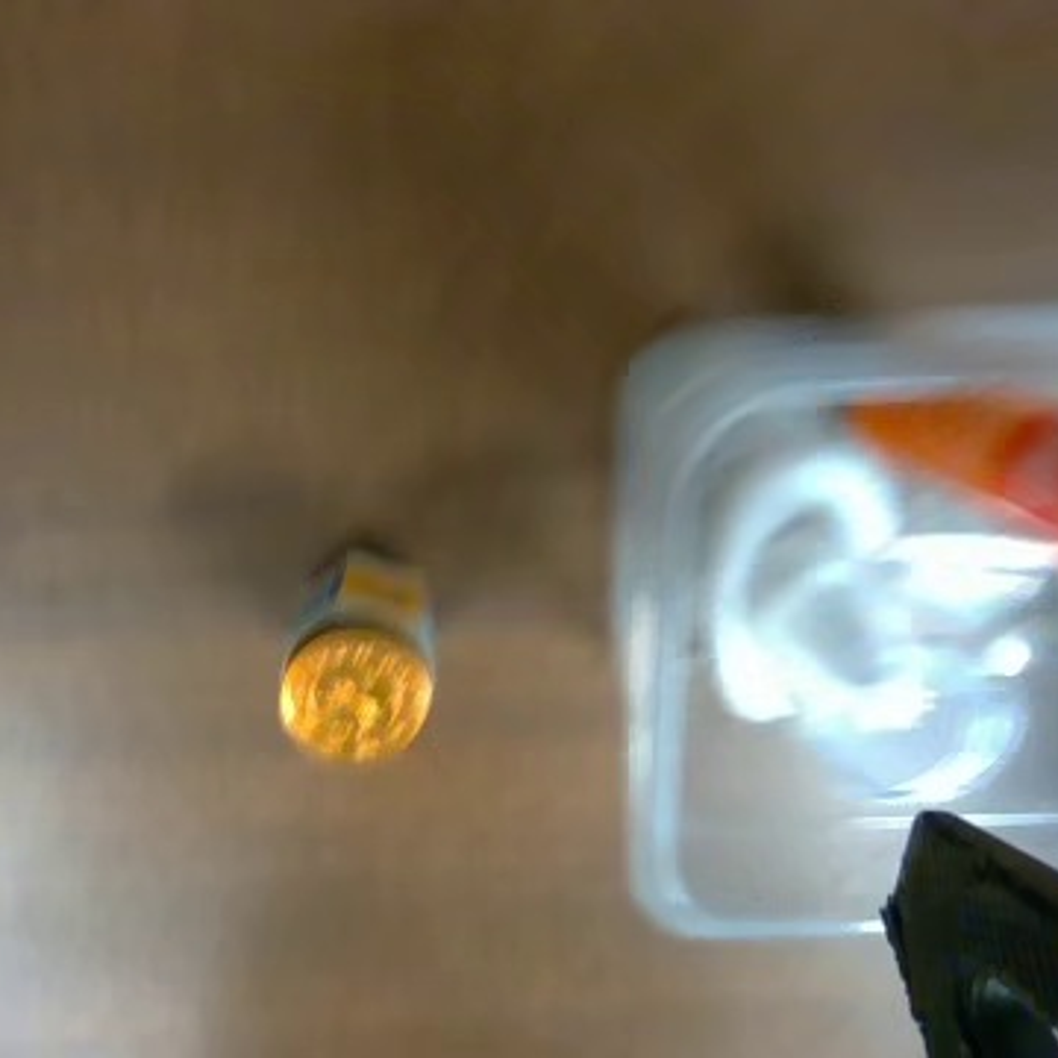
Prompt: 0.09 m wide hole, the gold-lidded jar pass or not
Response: yes

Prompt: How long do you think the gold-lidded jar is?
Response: 0.061 m

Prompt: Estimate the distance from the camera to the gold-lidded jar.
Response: 0.243 m

